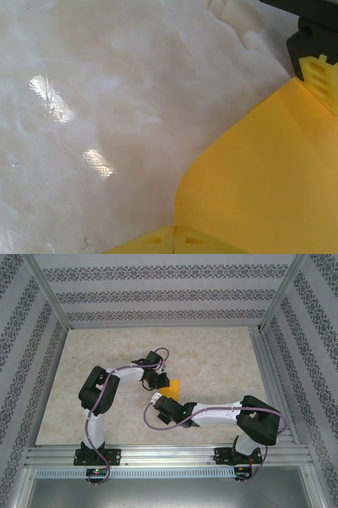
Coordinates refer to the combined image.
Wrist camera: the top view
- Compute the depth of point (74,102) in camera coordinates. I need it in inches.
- Around 5 in
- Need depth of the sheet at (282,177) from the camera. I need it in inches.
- Around 6 in
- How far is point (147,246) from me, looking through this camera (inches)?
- Around 3 in
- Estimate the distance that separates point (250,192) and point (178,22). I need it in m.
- Around 0.11 m
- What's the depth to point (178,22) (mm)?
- Around 163 mm
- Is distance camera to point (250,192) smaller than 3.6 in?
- No
